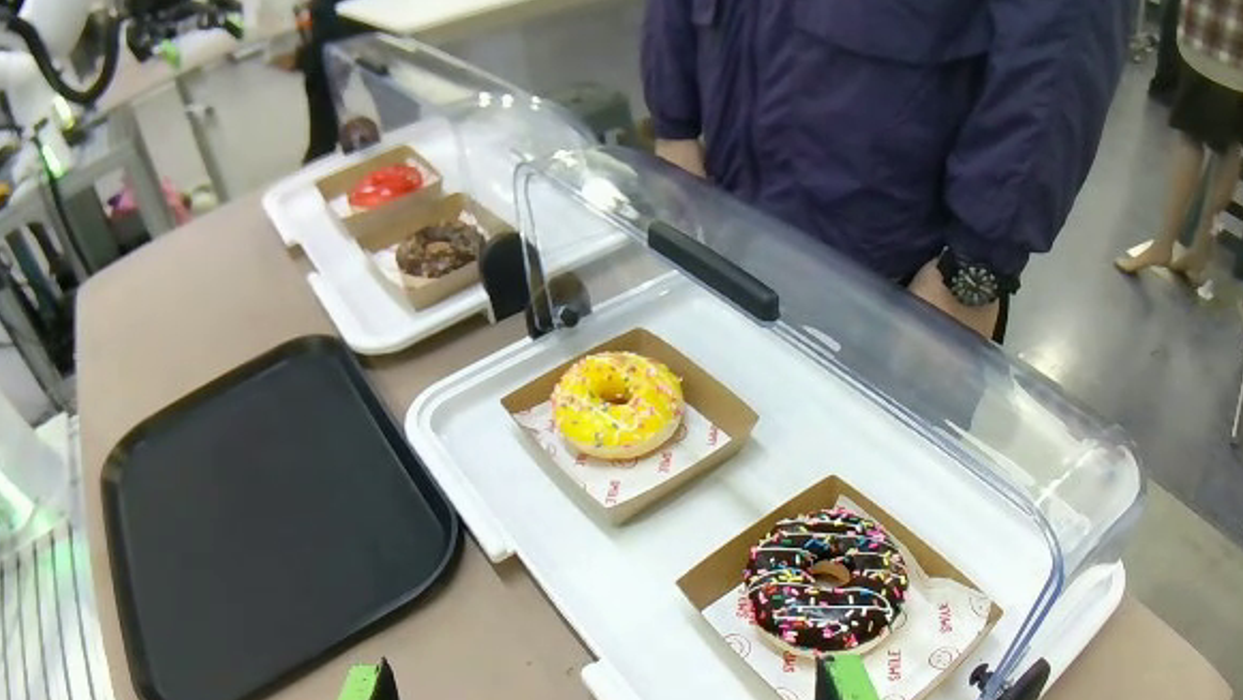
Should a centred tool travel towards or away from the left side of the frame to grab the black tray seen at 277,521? towards
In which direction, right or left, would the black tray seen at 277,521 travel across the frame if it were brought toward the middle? right
